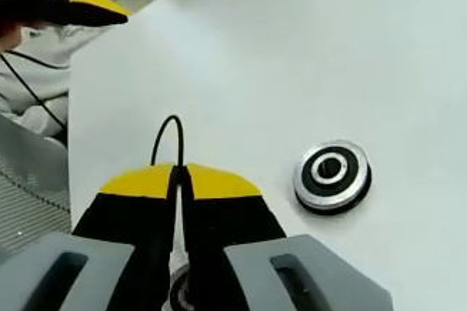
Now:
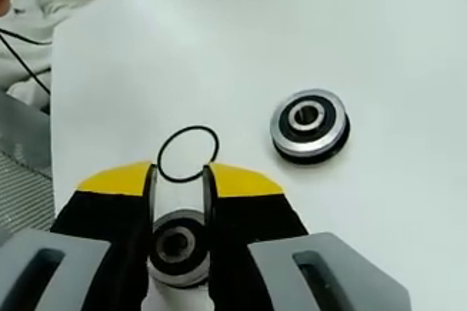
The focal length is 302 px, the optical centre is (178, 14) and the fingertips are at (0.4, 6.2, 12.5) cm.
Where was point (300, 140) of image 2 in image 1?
[323, 193]
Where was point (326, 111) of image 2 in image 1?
[348, 164]
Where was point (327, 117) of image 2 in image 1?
[350, 169]
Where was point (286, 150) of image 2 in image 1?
[309, 203]
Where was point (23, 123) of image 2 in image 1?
[33, 153]
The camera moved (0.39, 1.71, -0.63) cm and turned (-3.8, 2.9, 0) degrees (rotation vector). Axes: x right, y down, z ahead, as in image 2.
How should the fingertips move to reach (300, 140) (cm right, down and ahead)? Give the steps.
Match in image 1: (323, 193)
Lens distortion: too large to triangulate
Depth ≈ 13.2 cm
Right of the camera ≈ 6.1 cm
Down from the camera ≈ 6.3 cm
From the fingertips = (right, down, depth) - fingertips = (6.1, 6.3, 13.2) - (0.4, 6.2, 12.5) = (5.7, 0.1, 0.7) cm
Between the fingers? no
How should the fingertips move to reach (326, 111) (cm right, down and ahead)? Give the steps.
Match in image 1: (348, 164)
Lens distortion: too large to triangulate
Depth ≈ 13.6 cm
Right of the camera ≈ 7.6 cm
Down from the camera ≈ 5.0 cm
From the fingertips = (right, down, depth) - fingertips = (7.6, 5.0, 13.6) - (0.4, 6.2, 12.5) = (7.2, -1.2, 1.1) cm
Between the fingers? no
